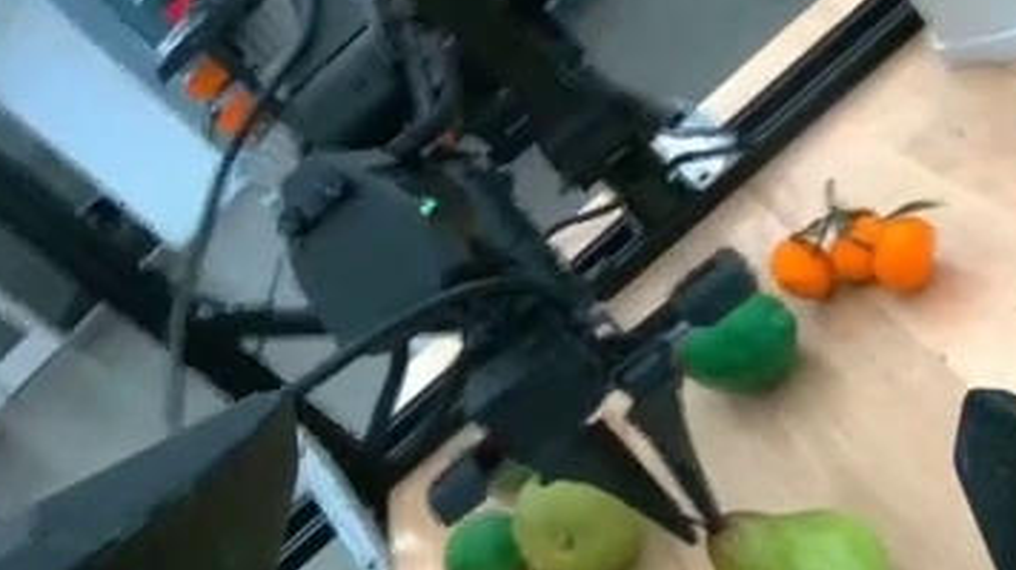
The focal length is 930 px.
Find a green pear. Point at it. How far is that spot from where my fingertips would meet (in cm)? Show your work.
Where the fingertips would meet: at (625, 427), depth ≈ 10.9 cm
Green pear: at (579, 531), depth ≈ 54.5 cm
Ahead = object depth - fingertip depth = 54.5 - 10.9 = 43.6 cm
Right of the fingertips ≈ 1.5 cm
Down from the fingertips ≈ 13.6 cm
Distance = √(ahead² + right² + down²) = √(43.6² + 1.5² + 13.6²) = 45.7 cm
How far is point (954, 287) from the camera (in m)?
0.54
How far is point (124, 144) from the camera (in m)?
5.36
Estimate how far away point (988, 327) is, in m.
0.51
